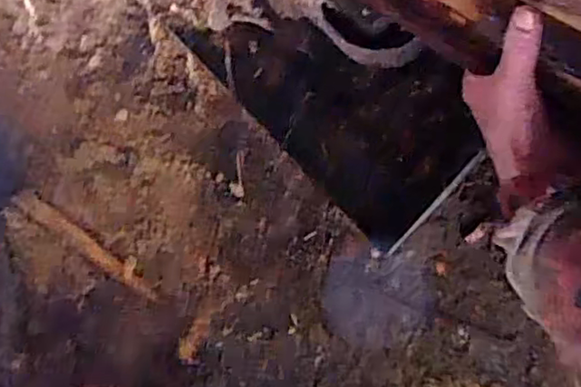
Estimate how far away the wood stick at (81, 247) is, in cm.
131.8
